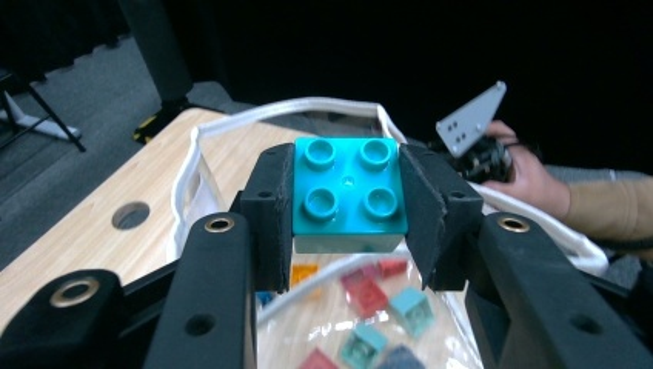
The teal four-stud brick @ <350, 191> appears at a camera distance of 11 cm.
In terms of distance to the camera, between the surface at <284, 174> and the surface at <42, 34> the larger belongs to the surface at <42, 34>.
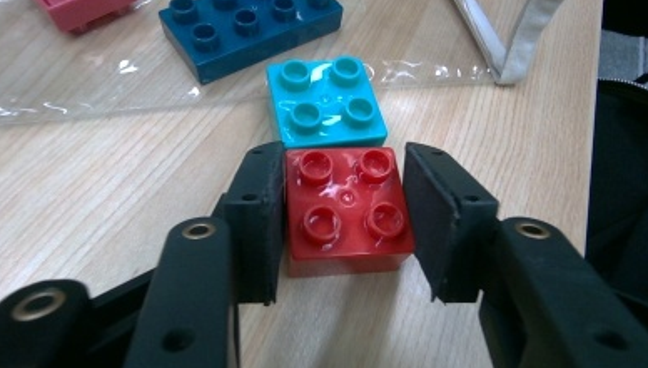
The surface at <473, 146> appears at a camera distance of 13 cm.
In terms of distance to the camera, between the red four-stud brick @ <348, 208> and the dark blue eight-stud brick @ <248, 24> the larger belongs to the dark blue eight-stud brick.
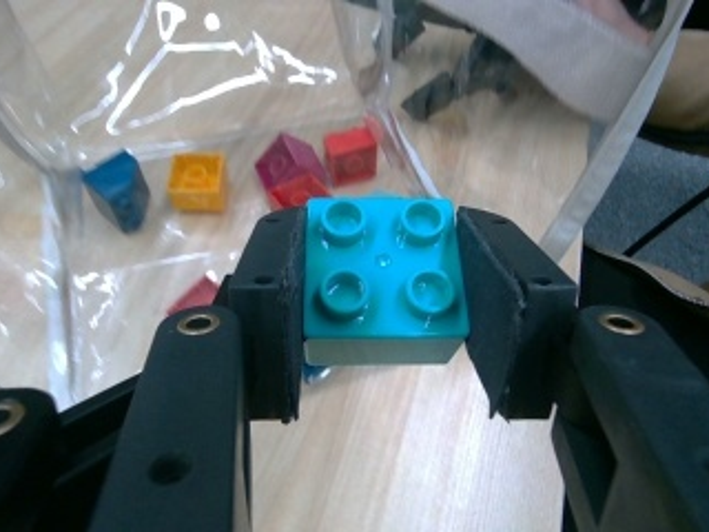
The magenta brick @ <286, 167> appears at a camera distance of 31 cm.
In terms of distance to the camera, between the red brick @ <351, 154> and the teal brick @ <386, 284> the larger belongs to the red brick.
